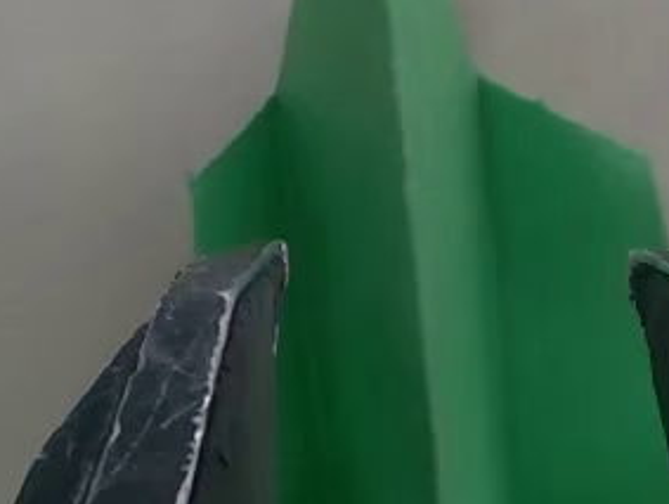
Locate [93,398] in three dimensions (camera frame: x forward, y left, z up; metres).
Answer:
(0.072, 0.018, -0.011)

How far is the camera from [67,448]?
0.07 m

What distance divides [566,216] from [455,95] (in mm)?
28

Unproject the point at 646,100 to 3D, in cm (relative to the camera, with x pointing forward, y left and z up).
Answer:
(16.0, -5.6, 2.7)

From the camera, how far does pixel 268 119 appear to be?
16.1 cm

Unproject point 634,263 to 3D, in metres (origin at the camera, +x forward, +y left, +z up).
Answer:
(0.099, -0.033, -0.001)

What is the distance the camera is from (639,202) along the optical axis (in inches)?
5.64

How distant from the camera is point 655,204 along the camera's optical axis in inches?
5.91

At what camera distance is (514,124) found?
0.501 feet

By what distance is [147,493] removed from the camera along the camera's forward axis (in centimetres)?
6.5

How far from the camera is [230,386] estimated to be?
0.07 meters

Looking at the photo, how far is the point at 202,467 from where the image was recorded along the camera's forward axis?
0.07 metres

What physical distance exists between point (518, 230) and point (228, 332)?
7.2 cm

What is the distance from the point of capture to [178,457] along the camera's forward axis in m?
0.07
